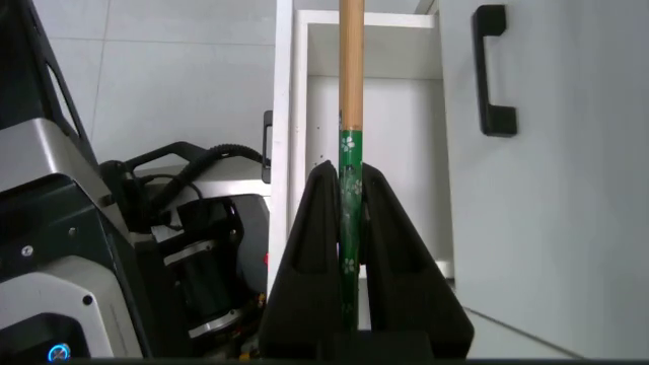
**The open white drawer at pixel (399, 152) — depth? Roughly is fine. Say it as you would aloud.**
Fifty-three centimetres.

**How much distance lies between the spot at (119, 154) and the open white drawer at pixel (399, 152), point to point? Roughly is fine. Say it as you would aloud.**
Eighty-one centimetres.

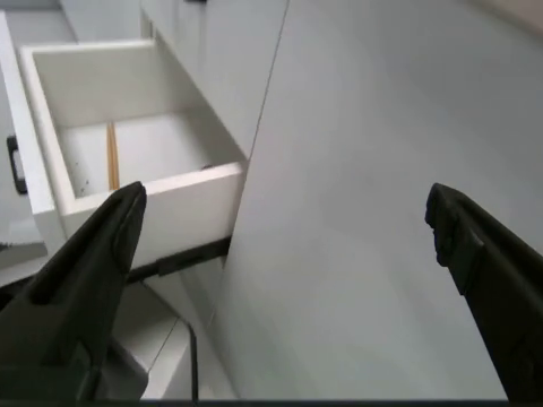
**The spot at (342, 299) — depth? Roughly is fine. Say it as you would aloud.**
Thirty-one centimetres.

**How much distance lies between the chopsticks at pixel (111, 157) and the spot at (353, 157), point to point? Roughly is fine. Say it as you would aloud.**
Forty-seven centimetres.

